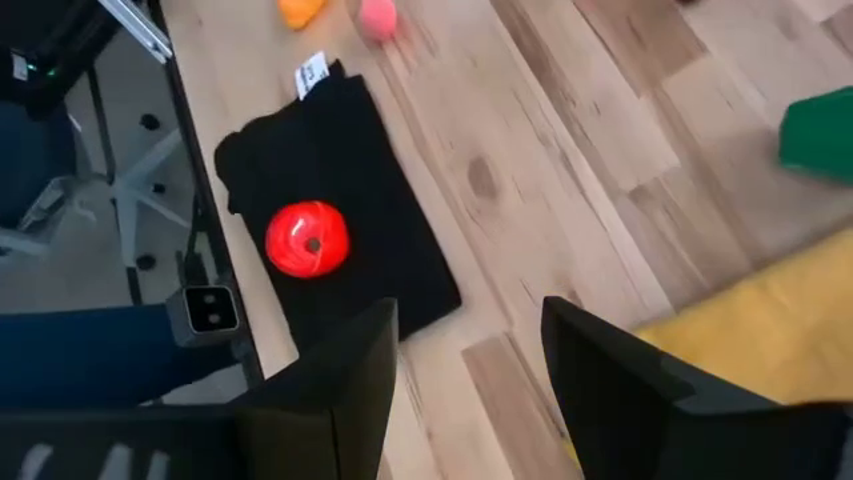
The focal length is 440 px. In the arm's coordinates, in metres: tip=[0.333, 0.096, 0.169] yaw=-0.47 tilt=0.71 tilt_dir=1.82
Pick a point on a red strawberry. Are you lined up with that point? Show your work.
Red strawberry: pixel (308, 238)
Spot straight below the gripper: (595, 312)
Error right in the picture ~ -0.183 m
Error up in the picture ~ 0.052 m
Picture right, in the arm's axes = (cos(yaw), sin(yaw)) = (cos(-0.47), sin(-0.47)) = (0.892, -0.453)
Picture up, in the arm's axes = (-sin(yaw), cos(yaw)) = (0.453, 0.892)
Move = error right * picture right + error up * picture up = -0.183 * (0.892, -0.453) + 0.052 * (0.453, 0.892) = (-0.140, 0.129) m
New position = tip + move = (0.333, 0.096) + (-0.140, 0.129) = (0.193, 0.225) m
Distance to move = sqrt((-0.140)**2 + 0.129**2) = 0.190 m
Lined up (within 0.02 m)? 0.190 >= 0.02, so no
